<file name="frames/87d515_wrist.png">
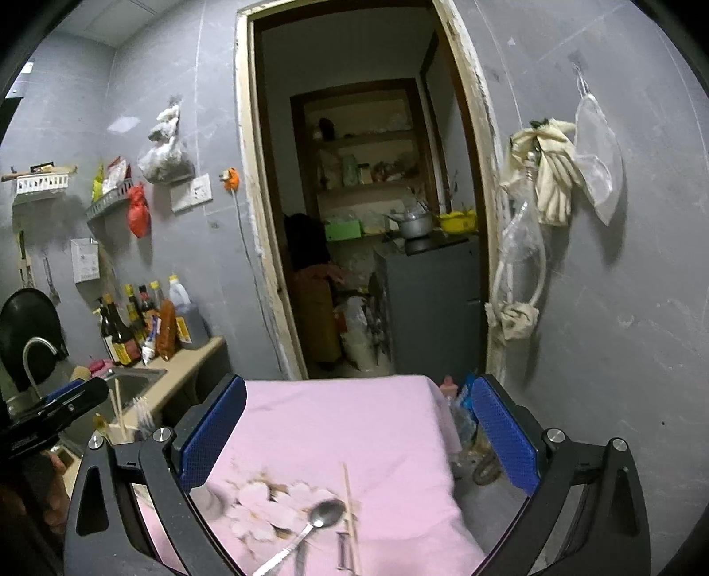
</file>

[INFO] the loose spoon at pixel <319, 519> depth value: 25.9 cm
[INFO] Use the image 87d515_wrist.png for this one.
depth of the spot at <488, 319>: 76.1 cm
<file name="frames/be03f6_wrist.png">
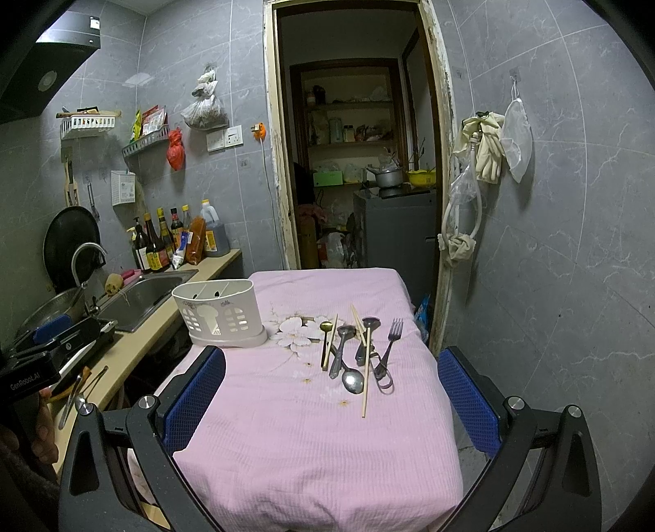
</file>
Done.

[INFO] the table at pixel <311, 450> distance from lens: 26.9 cm
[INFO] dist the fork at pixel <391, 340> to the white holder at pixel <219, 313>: 34.0 cm
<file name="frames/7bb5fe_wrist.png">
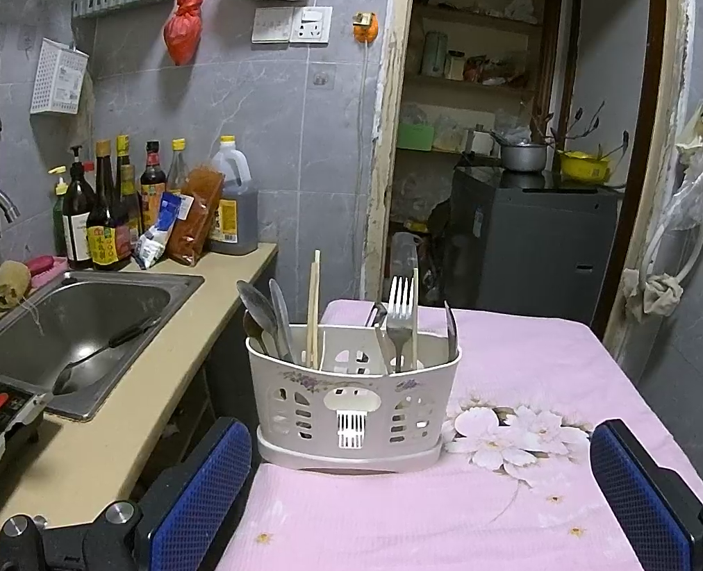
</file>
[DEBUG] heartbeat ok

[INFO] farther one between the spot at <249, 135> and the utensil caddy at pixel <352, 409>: the spot at <249, 135>
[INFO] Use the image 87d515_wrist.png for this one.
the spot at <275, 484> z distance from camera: 31.2 cm
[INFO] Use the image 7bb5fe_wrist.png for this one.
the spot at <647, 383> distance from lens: 102.6 cm
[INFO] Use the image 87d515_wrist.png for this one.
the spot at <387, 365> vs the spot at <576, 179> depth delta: 149.4 cm
